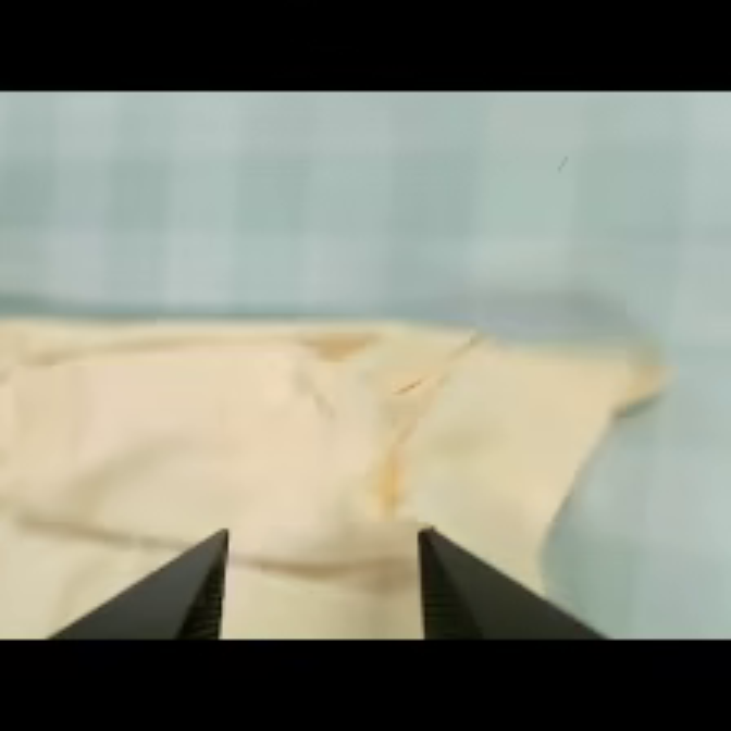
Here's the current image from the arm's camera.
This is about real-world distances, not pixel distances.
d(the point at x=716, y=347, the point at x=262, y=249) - 19.3 centimeters
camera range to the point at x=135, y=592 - 15.0 centimeters
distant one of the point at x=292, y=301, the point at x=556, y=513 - the point at x=292, y=301
